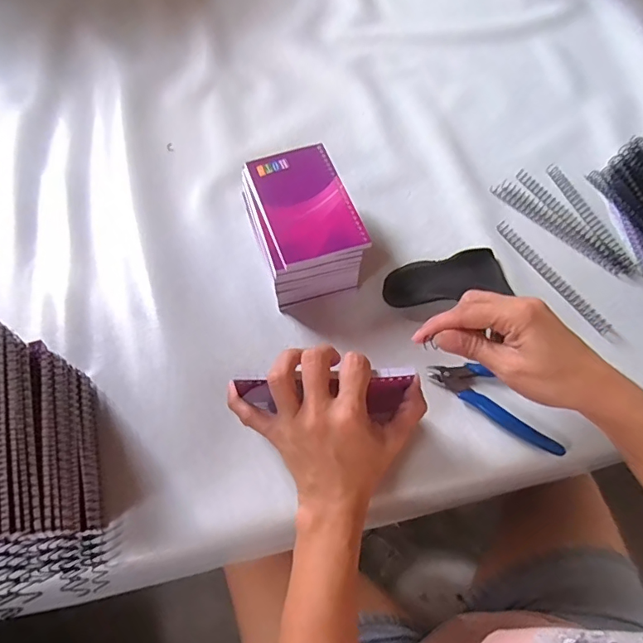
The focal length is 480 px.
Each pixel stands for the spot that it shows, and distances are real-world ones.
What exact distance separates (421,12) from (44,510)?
2.492 ft

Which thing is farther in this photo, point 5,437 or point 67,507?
point 67,507

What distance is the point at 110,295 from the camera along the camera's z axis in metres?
0.460

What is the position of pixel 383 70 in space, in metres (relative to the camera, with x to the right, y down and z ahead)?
(0.080, -0.326, 0.623)

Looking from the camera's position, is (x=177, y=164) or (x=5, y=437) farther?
(x=177, y=164)

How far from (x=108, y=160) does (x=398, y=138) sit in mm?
334

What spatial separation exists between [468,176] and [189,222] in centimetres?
31.4

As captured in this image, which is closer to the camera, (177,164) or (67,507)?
(67,507)

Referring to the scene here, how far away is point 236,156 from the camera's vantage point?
1.816ft

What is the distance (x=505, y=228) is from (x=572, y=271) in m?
0.078

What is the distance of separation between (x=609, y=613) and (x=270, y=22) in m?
0.804

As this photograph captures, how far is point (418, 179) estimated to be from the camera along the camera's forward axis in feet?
1.762

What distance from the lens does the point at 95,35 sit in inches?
25.07

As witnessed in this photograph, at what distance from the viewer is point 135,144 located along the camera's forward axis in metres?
0.556

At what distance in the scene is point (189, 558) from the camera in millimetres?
365

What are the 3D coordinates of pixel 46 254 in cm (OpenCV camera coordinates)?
(-29.1, -7.1, 50.9)

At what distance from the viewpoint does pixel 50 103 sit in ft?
1.934

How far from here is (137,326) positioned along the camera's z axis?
446 mm

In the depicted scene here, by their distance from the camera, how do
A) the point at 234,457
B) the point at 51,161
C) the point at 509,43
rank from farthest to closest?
the point at 509,43, the point at 51,161, the point at 234,457

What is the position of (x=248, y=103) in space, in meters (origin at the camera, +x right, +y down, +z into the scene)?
(-0.091, -0.270, 0.596)

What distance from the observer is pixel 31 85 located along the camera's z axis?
1.963ft

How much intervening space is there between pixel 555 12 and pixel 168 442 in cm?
75.9

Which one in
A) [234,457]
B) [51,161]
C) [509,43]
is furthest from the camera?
[509,43]
